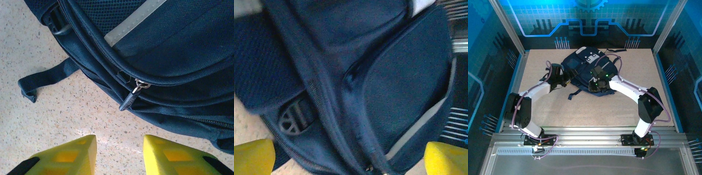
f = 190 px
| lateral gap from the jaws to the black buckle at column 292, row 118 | Left by 49 mm. |
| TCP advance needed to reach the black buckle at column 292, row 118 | 61 mm. |
